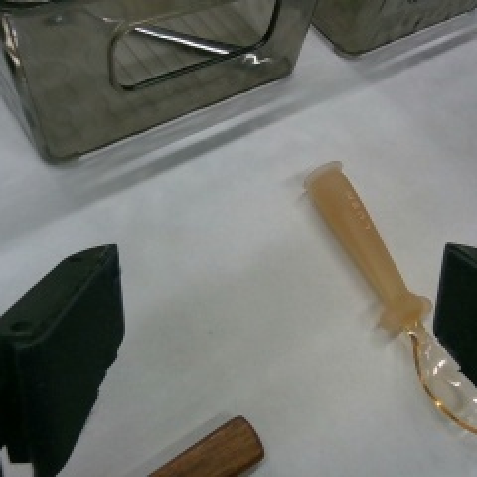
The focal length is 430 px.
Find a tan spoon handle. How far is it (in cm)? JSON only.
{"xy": [338, 203], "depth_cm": 19.6}
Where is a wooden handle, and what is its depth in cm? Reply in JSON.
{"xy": [227, 452], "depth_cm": 14.3}
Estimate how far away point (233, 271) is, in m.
0.18
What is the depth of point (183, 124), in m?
0.22
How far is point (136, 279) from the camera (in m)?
0.17
